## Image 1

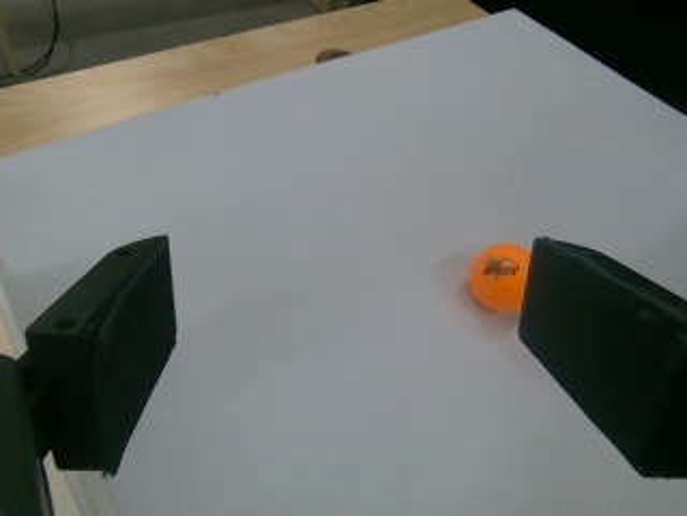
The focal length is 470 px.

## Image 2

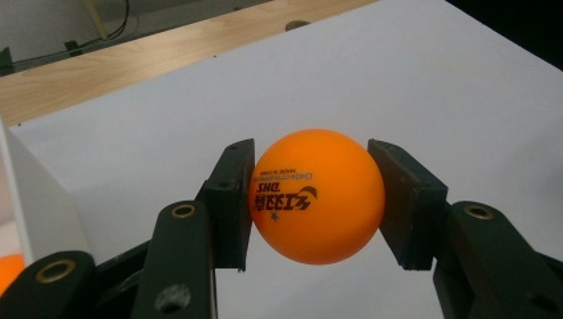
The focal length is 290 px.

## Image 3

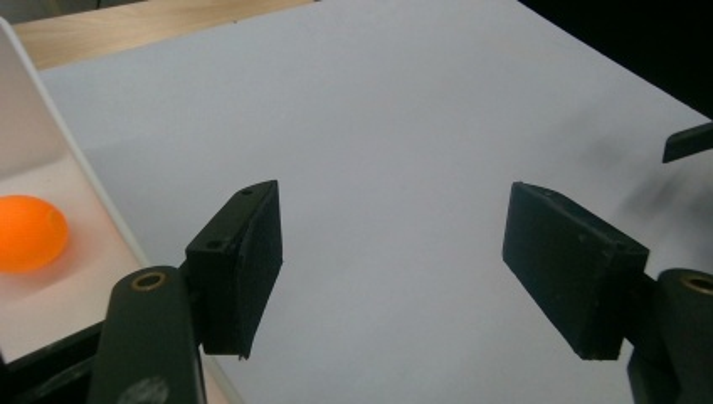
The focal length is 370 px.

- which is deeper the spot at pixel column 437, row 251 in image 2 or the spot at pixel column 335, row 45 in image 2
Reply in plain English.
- The spot at pixel column 335, row 45 in image 2 is farther.
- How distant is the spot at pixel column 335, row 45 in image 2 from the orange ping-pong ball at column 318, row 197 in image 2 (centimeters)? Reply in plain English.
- ~34.3 centimetres
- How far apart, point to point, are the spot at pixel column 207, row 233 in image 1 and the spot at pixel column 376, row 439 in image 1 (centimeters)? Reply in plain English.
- Straight line: 15.6 centimetres.
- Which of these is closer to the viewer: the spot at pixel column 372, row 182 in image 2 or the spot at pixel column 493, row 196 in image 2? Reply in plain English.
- The nearer one is the spot at pixel column 372, row 182 in image 2.
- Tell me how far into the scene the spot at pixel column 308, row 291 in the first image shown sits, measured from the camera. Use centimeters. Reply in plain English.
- I'd say 27.6 centimetres.
